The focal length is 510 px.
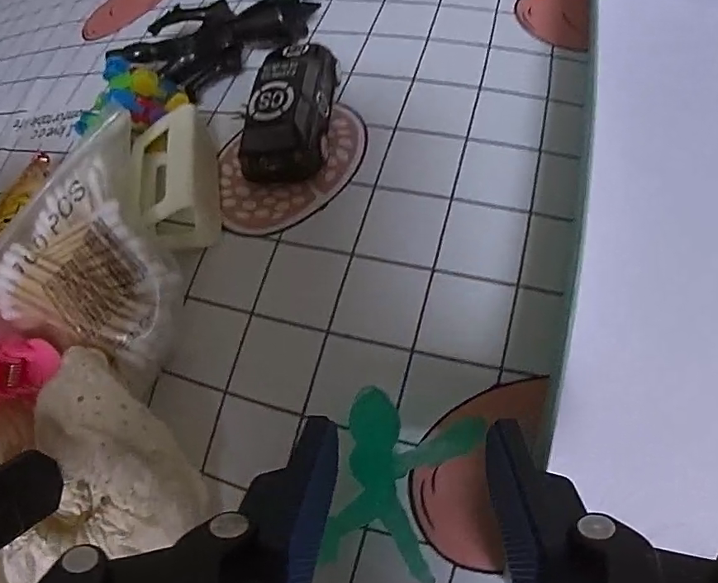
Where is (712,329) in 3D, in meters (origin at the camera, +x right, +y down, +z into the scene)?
(0.119, 0.013, 0.142)

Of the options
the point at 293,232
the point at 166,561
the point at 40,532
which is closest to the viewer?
the point at 166,561

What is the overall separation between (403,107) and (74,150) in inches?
5.14

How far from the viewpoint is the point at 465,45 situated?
21.1cm

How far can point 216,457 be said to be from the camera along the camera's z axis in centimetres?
16.0

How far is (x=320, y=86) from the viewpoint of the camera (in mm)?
192

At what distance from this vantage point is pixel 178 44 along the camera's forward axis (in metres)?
0.214

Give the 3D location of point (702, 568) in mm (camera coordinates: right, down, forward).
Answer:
(57, 48, 62)

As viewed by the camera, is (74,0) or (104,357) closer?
(104,357)

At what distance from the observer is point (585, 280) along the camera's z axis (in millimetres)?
157

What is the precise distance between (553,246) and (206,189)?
12.7 centimetres

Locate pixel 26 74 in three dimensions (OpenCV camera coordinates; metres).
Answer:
(-0.241, -0.153, 0.282)

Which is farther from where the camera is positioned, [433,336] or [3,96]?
[3,96]

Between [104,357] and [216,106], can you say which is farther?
[216,106]

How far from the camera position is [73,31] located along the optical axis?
0.950ft

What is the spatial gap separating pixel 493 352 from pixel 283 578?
0.106 metres

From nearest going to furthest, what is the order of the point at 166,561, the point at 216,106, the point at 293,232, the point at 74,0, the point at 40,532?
the point at 166,561 < the point at 40,532 < the point at 293,232 < the point at 216,106 < the point at 74,0

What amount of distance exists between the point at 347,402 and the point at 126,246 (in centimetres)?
8.6

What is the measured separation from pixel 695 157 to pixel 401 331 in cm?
13.7

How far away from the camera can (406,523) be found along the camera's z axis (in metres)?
0.142

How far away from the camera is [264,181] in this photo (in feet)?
0.626

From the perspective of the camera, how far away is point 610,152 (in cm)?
17.3
